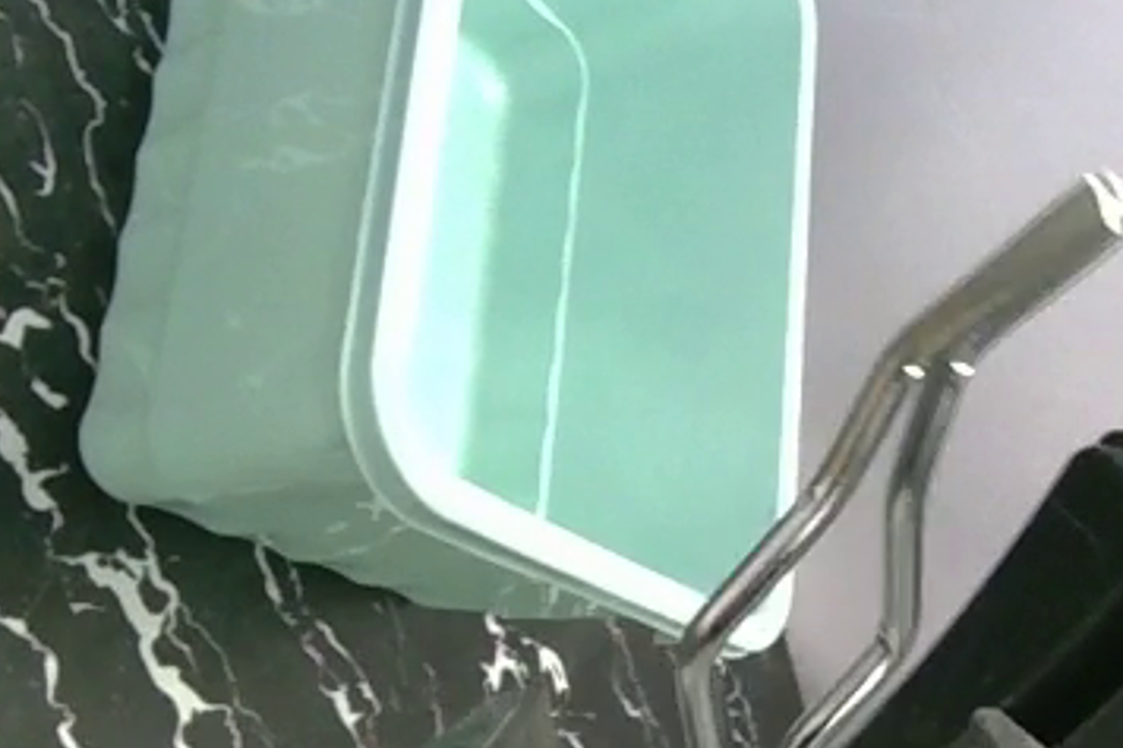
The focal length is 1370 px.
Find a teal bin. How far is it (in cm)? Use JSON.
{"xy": [455, 336], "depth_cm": 56.1}
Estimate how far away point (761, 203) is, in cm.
53.5
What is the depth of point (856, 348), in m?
0.76
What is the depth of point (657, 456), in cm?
51.9
